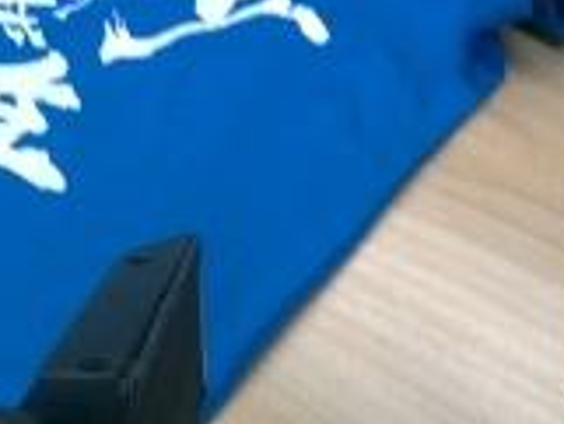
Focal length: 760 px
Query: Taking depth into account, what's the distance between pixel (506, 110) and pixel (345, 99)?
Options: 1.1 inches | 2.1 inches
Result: 2.1 inches
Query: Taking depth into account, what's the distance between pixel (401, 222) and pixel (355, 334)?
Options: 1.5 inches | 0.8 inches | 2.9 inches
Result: 1.5 inches
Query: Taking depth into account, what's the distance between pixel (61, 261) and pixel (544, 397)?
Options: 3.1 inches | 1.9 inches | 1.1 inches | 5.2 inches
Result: 5.2 inches
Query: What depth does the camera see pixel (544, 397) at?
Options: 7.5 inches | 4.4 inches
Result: 7.5 inches
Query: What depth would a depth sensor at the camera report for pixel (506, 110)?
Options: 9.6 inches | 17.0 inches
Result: 9.6 inches
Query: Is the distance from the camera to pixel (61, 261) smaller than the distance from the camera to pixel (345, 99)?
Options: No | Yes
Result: Yes
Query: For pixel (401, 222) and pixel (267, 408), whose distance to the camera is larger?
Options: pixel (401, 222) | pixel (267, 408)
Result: pixel (401, 222)
